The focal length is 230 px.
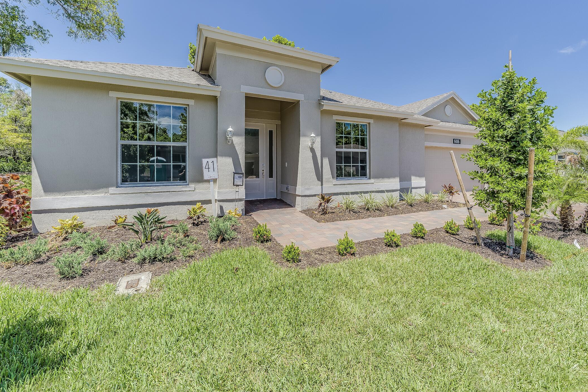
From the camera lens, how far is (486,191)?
15.1ft

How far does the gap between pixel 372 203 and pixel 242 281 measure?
20.8ft

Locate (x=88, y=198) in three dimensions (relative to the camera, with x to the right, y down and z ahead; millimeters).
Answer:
(-5329, 18, 6060)

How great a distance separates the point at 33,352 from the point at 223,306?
5.33ft

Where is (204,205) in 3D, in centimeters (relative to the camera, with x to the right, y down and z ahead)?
(-280, 27, 725)

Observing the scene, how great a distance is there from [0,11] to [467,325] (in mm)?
19035

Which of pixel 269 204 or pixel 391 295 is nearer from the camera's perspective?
pixel 391 295

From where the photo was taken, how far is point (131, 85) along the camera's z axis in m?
6.05

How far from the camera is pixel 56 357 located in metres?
2.14

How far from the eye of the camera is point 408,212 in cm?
833

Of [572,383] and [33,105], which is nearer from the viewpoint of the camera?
[572,383]

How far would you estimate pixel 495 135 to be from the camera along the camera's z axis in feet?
14.4

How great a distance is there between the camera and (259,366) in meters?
2.03

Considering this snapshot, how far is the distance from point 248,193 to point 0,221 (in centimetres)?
638

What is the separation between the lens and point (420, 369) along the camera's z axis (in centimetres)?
196

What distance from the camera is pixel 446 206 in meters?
9.18

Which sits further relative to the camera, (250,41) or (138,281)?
(250,41)

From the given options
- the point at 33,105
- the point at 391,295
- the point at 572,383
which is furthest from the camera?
the point at 33,105

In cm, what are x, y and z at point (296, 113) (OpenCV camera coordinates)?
(13, -309, 819)

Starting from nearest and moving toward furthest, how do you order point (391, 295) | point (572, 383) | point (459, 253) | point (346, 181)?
1. point (572, 383)
2. point (391, 295)
3. point (459, 253)
4. point (346, 181)

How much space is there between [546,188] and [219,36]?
28.5 ft

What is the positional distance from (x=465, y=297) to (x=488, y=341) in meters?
0.82

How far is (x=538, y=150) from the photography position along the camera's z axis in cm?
403
